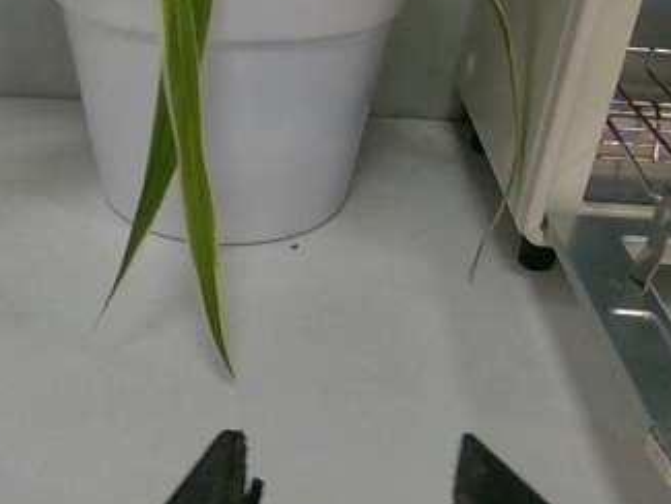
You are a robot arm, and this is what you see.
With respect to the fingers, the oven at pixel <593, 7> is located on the right.
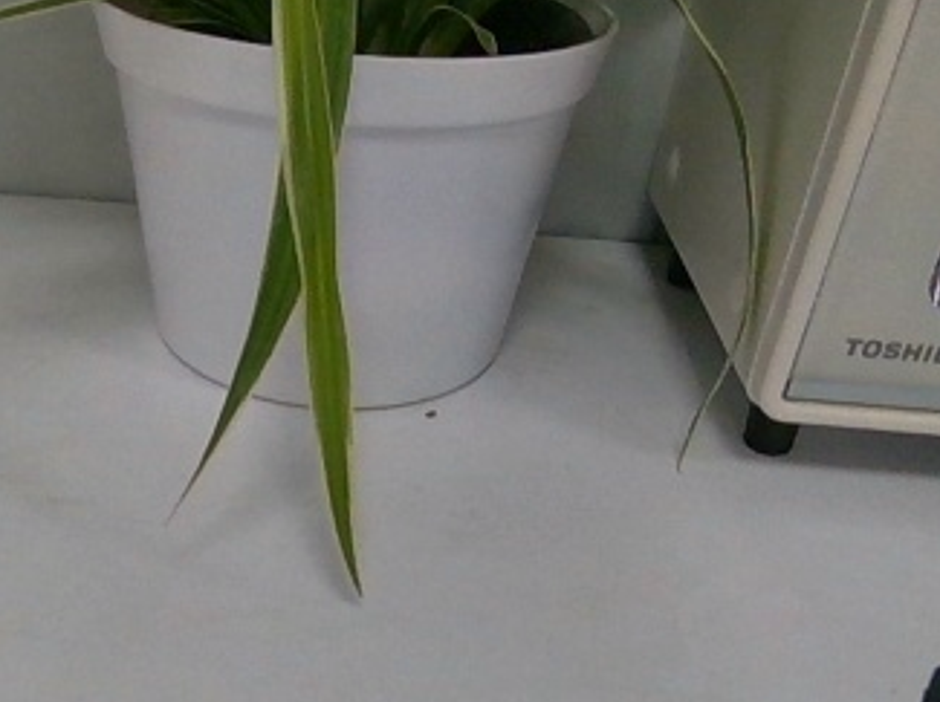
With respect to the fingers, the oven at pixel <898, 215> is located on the right.
